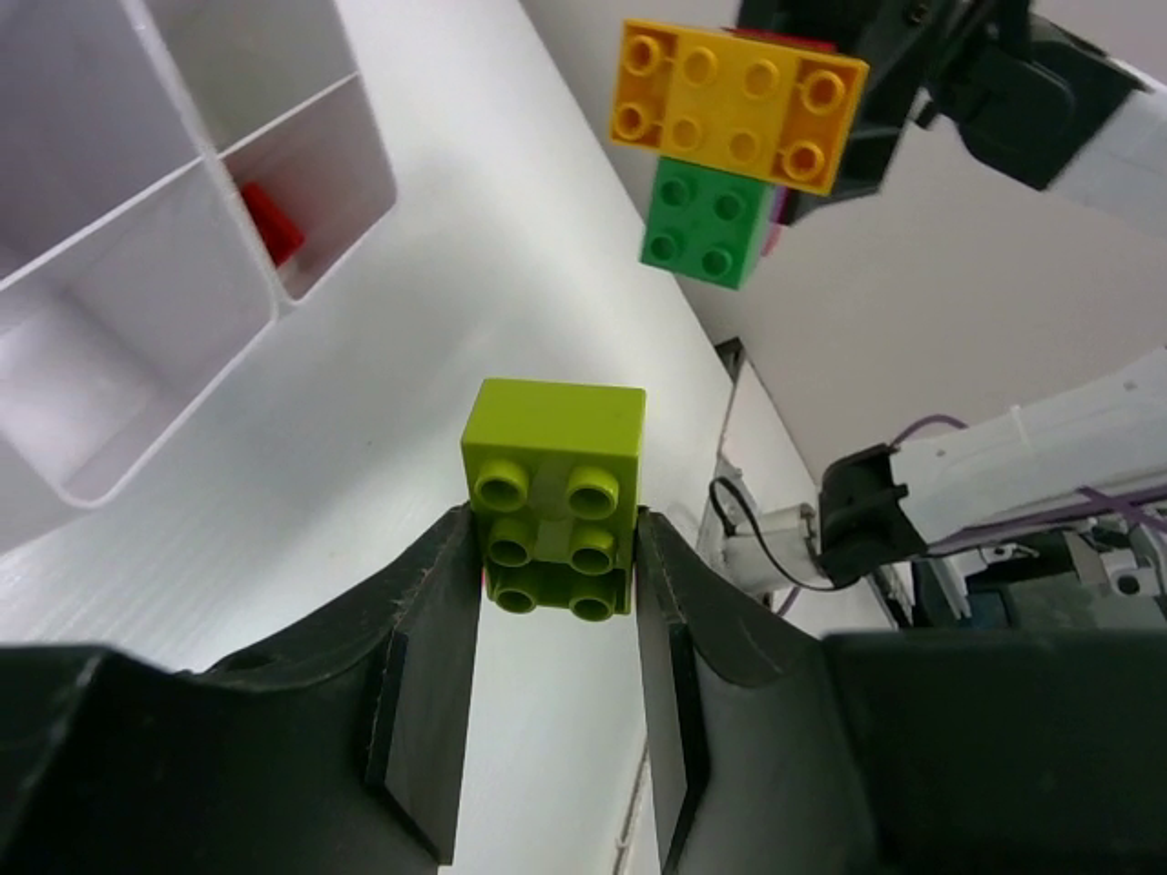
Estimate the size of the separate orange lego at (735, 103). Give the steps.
Actual size: about 6.2 cm
Opposite edges: (618, 77), (848, 128)
Size in pixels = sqrt((848 - 618)^2 + (128 - 77)^2) = 236 px
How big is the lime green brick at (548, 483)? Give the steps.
Actual size: about 4.6 cm
Opposite edges: (540, 603), (556, 383)
Size in pixels = sqrt((556 - 540)^2 + (603 - 383)^2) = 221 px
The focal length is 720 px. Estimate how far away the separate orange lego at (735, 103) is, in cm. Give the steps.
Depth = focal length * actual size / size in pixels = 720 * 6.2 / 236 = 18.9 cm
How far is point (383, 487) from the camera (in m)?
0.336
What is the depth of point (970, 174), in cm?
67.6
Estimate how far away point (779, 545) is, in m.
0.578
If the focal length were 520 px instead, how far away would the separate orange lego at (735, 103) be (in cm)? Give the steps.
Depth = focal length * actual size / size in pixels = 520 * 6.2 / 236 = 13.7 cm
